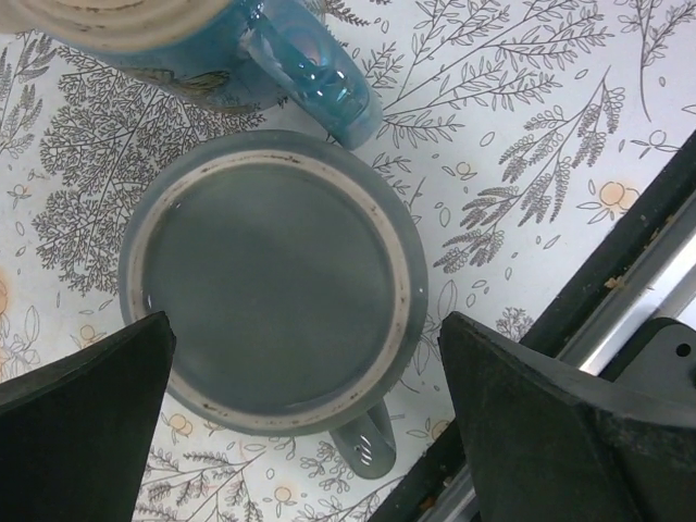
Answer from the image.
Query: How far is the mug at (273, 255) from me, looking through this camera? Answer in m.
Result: 0.147 m.
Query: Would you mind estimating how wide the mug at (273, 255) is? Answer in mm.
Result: 99 mm.
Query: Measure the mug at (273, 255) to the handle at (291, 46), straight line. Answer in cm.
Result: 6.0 cm.
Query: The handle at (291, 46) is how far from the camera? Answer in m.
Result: 0.126 m.
